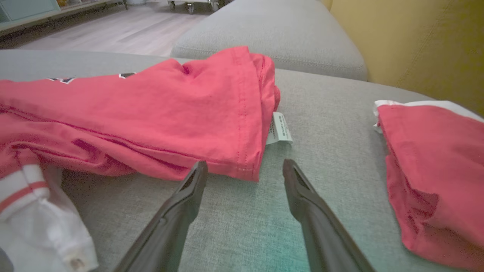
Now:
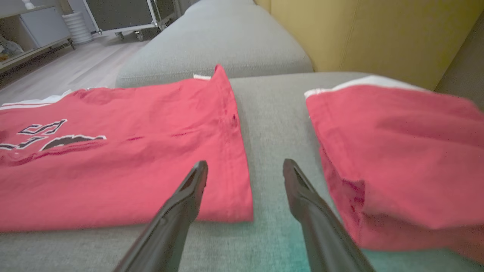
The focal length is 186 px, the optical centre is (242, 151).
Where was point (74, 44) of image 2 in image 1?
[128, 4]
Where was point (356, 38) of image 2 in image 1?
[424, 58]
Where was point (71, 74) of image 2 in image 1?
[120, 32]
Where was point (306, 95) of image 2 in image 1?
[377, 103]
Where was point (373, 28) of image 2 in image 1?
[445, 52]
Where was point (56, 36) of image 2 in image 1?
out of view
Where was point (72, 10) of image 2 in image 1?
out of view
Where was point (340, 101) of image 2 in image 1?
[415, 118]
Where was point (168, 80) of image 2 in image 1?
hidden
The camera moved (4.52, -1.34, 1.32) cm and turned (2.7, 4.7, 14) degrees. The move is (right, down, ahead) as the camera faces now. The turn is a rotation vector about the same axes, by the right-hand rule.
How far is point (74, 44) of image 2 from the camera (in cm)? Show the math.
Match in image 1: (128, 4)
Lens distortion: too large to triangulate
Depth ≈ 241.8 cm
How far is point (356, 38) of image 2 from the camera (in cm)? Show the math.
Match in image 1: (424, 58)
Lens distortion: too large to triangulate
Depth ≈ 39.2 cm
